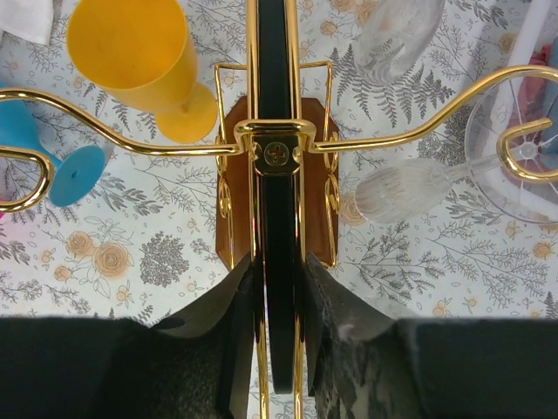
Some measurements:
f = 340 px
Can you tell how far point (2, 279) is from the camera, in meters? 0.39 m.
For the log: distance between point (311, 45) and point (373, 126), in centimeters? 12 cm.
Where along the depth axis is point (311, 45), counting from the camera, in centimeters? 41 cm.
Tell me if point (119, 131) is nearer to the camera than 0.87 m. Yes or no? Yes.
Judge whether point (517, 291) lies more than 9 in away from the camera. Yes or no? Yes.
